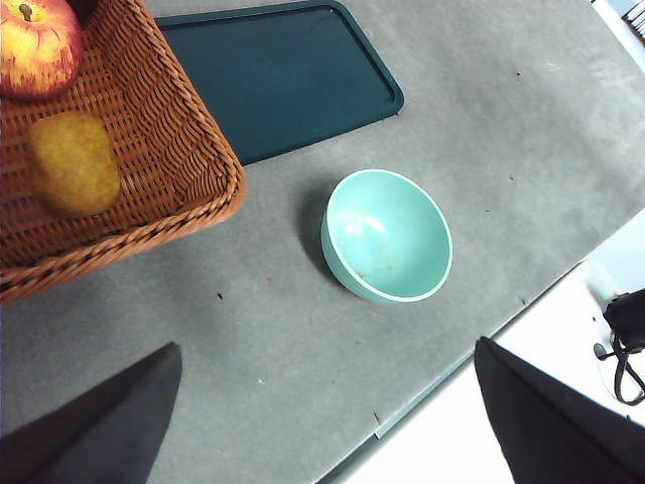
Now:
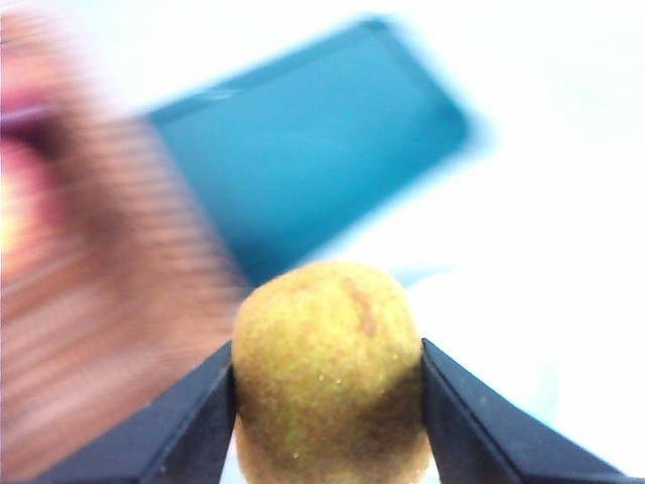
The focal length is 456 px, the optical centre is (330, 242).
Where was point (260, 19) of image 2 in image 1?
out of view
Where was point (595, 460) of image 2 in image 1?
on the gripper
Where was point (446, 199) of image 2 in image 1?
[371, 138]
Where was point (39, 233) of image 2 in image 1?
[77, 65]
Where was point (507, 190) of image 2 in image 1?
[414, 144]
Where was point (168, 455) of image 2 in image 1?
on the gripper
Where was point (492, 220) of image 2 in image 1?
[401, 160]
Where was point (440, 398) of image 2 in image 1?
on the gripper
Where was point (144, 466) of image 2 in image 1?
on the gripper
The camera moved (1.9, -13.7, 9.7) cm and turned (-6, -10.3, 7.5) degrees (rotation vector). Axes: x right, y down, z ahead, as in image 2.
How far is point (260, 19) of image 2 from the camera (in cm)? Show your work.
In image 1: out of view, so can't triangulate
Depth by eye ≈ 38.9 cm
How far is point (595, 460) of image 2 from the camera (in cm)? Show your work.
In image 1: it moves with the camera, so can't triangulate
Depth by eye ≈ 7.0 cm
